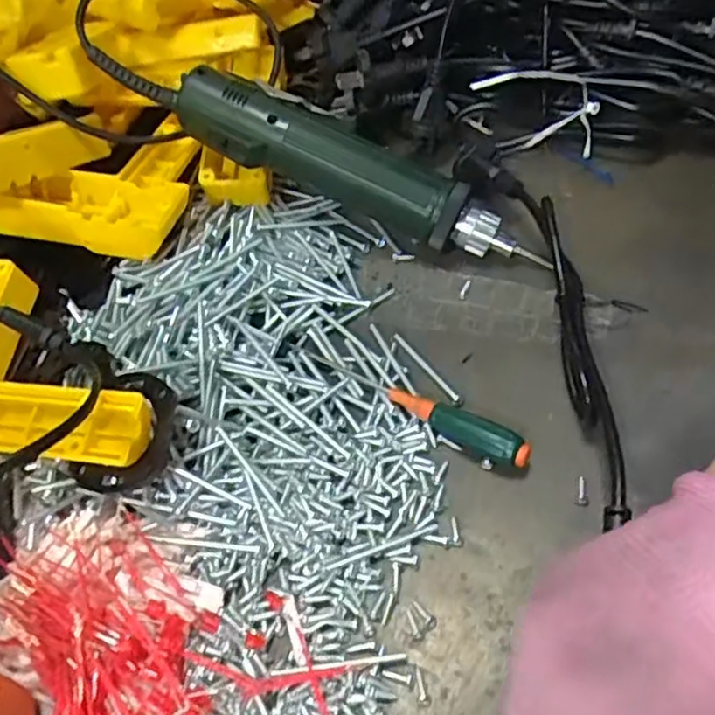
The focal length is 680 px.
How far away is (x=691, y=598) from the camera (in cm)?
18.8

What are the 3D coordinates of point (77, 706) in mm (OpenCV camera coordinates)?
(-109, 135, 265)

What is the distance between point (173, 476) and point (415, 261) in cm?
19.7

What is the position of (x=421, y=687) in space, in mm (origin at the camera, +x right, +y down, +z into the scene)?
(26, 135, 280)

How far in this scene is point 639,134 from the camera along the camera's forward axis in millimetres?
449

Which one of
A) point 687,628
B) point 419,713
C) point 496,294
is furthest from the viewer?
point 496,294

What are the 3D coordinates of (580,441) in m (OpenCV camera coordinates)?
(0.110, 0.042, 0.337)

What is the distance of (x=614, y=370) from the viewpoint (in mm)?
359

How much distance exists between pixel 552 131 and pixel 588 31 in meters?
0.071

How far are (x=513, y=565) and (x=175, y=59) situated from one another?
394 mm

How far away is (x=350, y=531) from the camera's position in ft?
1.050

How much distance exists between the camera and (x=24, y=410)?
333 mm

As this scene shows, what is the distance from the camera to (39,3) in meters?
0.482

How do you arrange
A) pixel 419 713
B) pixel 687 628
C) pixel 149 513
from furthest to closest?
pixel 149 513
pixel 419 713
pixel 687 628

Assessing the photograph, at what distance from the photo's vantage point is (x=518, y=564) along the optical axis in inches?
12.07

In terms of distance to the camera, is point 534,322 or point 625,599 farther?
point 534,322

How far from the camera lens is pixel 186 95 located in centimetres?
41.4

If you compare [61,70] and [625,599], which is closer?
[625,599]

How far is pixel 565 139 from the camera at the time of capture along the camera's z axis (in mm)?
463

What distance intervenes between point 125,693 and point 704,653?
211 millimetres

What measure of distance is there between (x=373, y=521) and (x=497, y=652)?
0.078m

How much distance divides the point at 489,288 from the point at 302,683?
236mm
